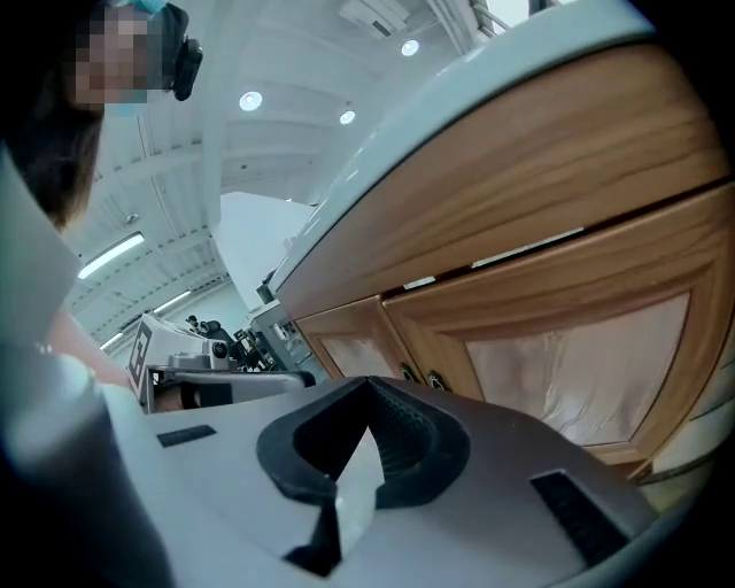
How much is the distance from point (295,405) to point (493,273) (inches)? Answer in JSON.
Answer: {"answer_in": 4.6}
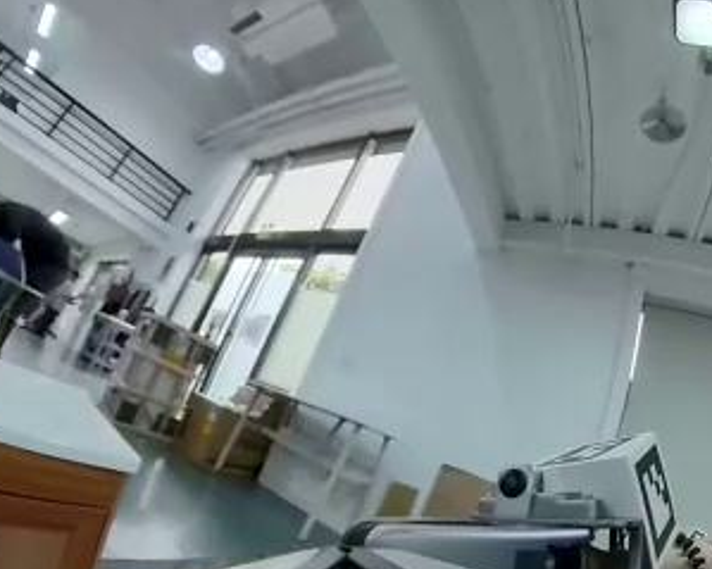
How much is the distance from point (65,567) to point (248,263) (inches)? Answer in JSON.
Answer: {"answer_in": 177.6}
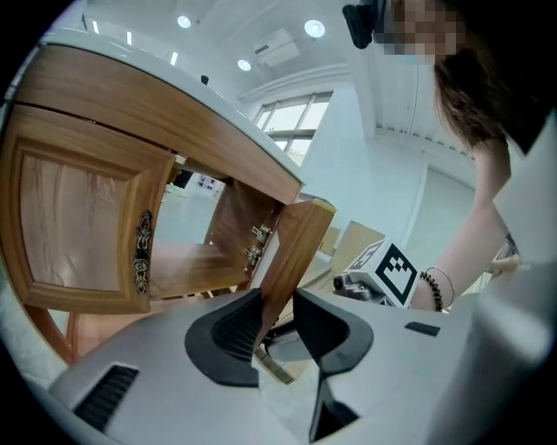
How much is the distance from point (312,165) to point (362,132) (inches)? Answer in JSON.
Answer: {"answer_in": 49.2}
